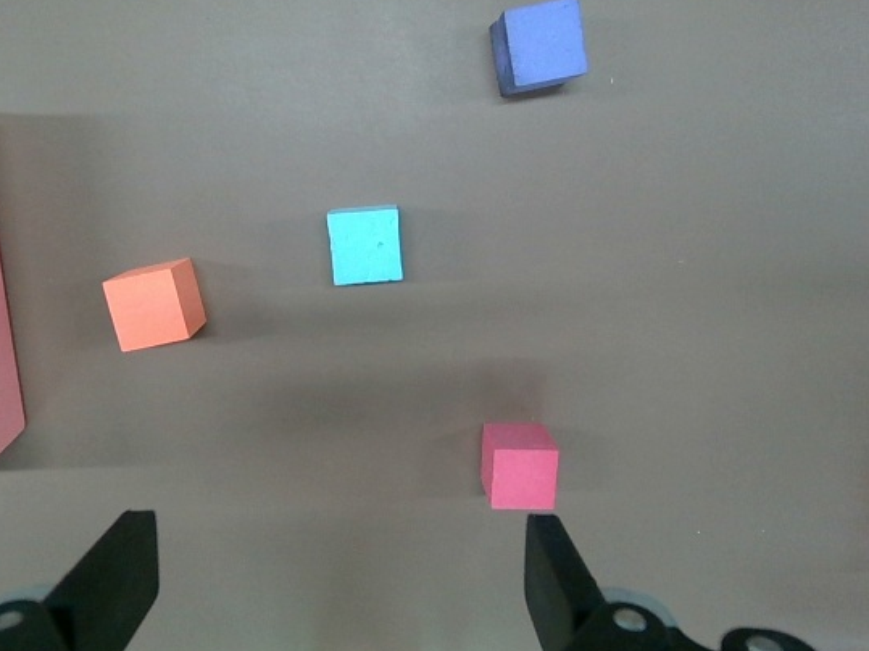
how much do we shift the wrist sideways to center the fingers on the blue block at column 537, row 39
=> Right: 129 millimetres.
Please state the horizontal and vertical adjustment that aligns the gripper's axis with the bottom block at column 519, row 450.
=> Right: 131 millimetres, down: 113 millimetres.
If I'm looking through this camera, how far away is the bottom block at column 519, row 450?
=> 555 millimetres.
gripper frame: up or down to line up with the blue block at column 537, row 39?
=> Up.
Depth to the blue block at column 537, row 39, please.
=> 483 millimetres.
